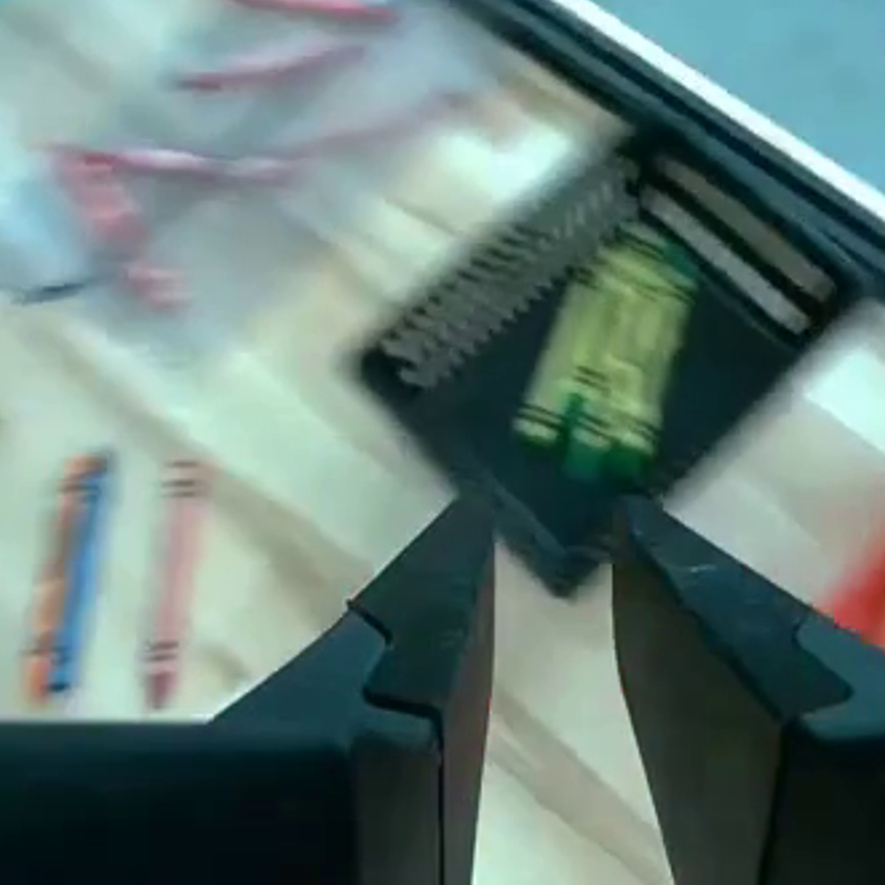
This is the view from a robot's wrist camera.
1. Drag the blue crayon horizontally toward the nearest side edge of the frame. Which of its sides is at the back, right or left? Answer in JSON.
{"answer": "right"}
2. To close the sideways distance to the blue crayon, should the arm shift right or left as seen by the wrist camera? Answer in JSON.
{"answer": "left"}
